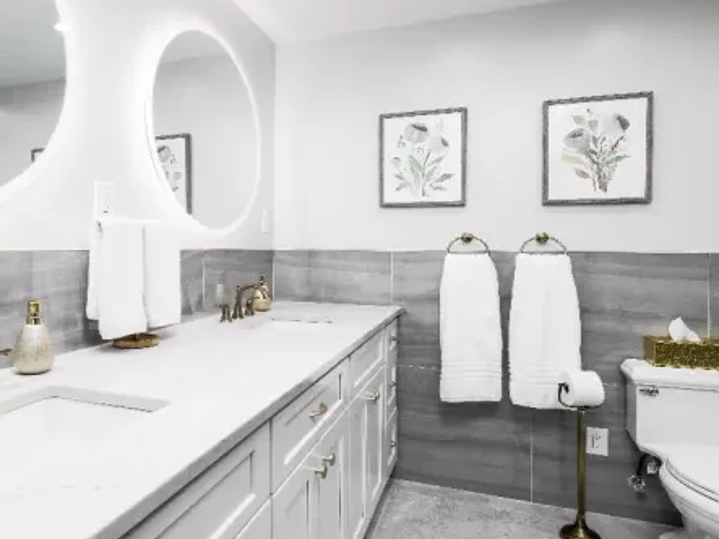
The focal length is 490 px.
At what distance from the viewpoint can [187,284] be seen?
1813 mm

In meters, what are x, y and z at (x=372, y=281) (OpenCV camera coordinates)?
(0.04, 0.06, 2.62)

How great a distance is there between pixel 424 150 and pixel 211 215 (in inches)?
45.5

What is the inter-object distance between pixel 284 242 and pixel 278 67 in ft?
3.32

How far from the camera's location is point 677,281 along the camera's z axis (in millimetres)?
2361

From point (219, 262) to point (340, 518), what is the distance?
3.58ft

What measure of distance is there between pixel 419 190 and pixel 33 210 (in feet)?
6.06

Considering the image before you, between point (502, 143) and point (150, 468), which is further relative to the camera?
point (502, 143)

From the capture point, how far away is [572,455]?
245cm

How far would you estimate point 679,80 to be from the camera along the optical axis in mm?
2347

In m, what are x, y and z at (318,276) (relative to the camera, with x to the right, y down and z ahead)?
(-0.24, 0.04, 2.69)

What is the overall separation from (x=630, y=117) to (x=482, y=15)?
826 millimetres

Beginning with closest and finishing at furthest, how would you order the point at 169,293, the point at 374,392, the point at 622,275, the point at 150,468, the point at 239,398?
the point at 150,468
the point at 239,398
the point at 169,293
the point at 374,392
the point at 622,275

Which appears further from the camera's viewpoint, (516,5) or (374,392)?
(516,5)

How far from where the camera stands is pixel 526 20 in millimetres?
2465

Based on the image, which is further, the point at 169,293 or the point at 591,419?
the point at 591,419

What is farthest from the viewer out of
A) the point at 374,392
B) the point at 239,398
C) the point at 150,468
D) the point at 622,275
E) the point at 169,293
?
the point at 622,275

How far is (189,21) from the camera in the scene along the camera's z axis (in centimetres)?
179

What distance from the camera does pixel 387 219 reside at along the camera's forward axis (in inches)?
103

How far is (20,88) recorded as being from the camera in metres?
1.05

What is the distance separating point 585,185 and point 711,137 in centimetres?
50

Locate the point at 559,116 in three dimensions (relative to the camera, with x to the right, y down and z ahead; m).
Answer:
(0.88, -0.71, 2.42)

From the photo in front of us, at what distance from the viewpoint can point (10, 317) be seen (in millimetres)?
1026
